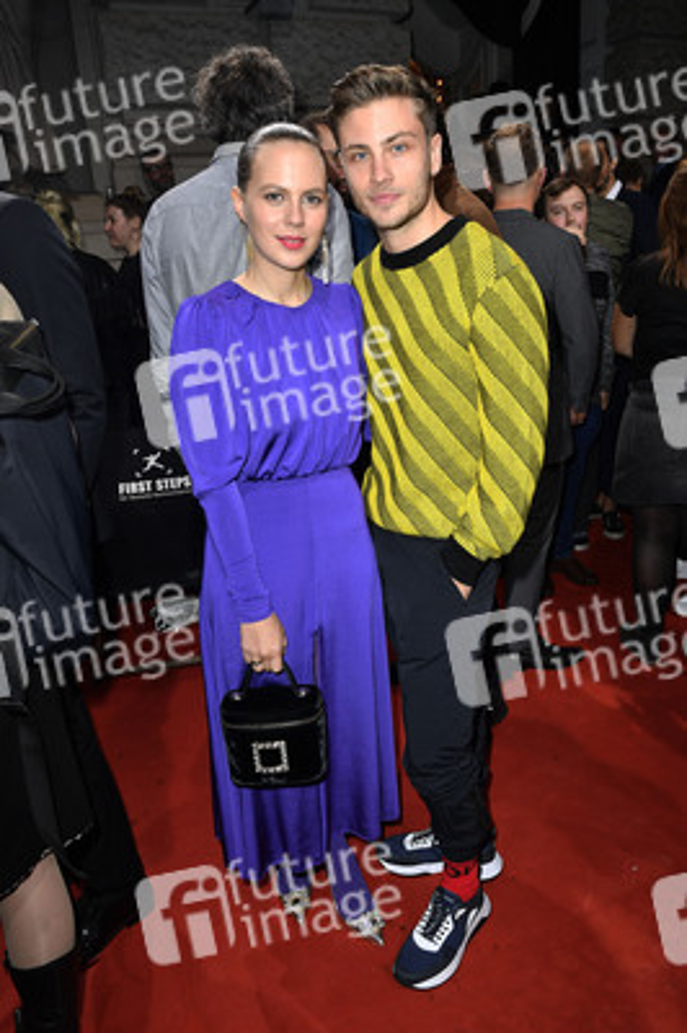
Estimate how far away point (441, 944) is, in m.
1.56
